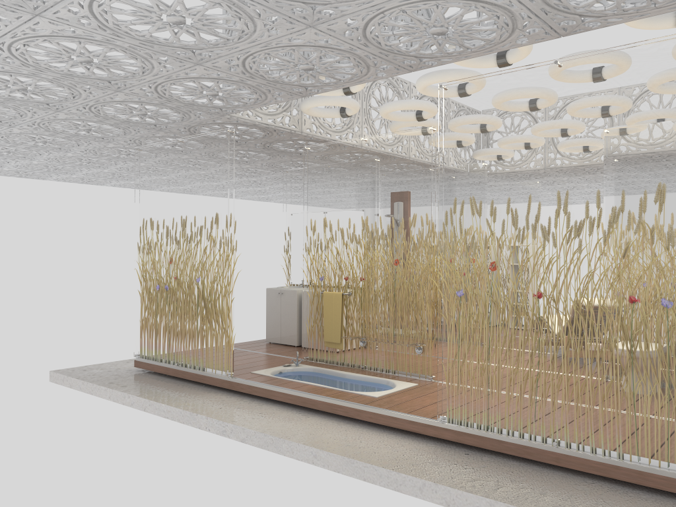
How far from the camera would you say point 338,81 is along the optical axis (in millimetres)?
5082

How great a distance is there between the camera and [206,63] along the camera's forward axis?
4.62 m

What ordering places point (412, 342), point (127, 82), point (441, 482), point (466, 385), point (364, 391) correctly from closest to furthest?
1. point (441, 482)
2. point (466, 385)
3. point (127, 82)
4. point (364, 391)
5. point (412, 342)

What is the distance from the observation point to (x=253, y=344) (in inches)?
328

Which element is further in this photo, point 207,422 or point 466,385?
point 207,422

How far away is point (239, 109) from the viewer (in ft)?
20.0

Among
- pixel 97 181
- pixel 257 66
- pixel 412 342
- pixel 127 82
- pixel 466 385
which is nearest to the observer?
pixel 466 385

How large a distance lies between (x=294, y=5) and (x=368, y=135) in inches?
193

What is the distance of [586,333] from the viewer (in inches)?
149

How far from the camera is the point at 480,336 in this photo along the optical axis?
4.27m

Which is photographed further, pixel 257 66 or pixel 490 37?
pixel 257 66

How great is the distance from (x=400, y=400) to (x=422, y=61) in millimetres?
2871

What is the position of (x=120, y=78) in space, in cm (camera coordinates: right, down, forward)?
(-187, -150, 503)

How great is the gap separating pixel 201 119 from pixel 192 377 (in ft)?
9.44

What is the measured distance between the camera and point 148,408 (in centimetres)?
584

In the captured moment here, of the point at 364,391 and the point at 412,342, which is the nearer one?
the point at 364,391

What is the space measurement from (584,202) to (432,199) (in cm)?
228

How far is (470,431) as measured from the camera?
14.2 ft

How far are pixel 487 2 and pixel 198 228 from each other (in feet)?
13.1

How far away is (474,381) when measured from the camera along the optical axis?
430 centimetres

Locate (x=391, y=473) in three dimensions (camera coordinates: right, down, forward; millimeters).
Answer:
(359, 1486, 3953)

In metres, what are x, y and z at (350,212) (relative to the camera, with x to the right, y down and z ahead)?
(0.15, -0.46, 6.65)

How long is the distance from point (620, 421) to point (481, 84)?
247cm
